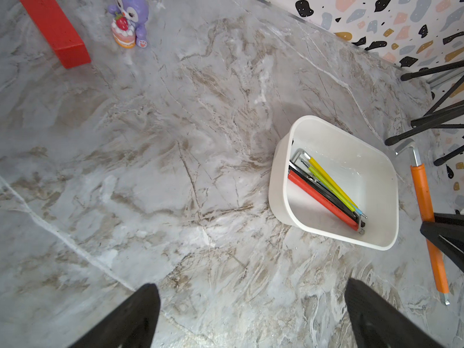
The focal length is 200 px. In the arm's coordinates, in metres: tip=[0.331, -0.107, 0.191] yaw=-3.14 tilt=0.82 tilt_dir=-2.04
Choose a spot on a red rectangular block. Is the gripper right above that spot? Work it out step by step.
Red rectangular block: at (59, 33)
Spot straight below the gripper: (192, 255)
Gap right in the picture: about -0.156 m
Gap up in the picture: about 0.217 m
Picture right, in the arm's axes = (cos(yaw), sin(yaw)) = (cos(-3.14), sin(-3.14)) = (-1.000, -0.002)
Picture up, in the arm's axes = (-sin(yaw), cos(yaw)) = (0.002, -1.000)
Move = gap right * picture right + gap up * picture up = -0.156 * (-1.000, -0.002) + 0.217 * (0.002, -1.000) = (0.156, -0.217) m
Target = tip + move = (0.331, -0.107) + (0.156, -0.217) = (0.487, -0.324) m
Length of the move = sqrt(0.156^2 + (-0.217)^2) = 0.267 m
Lined up (within 0.02 m)? 0.267 >= 0.02, so no
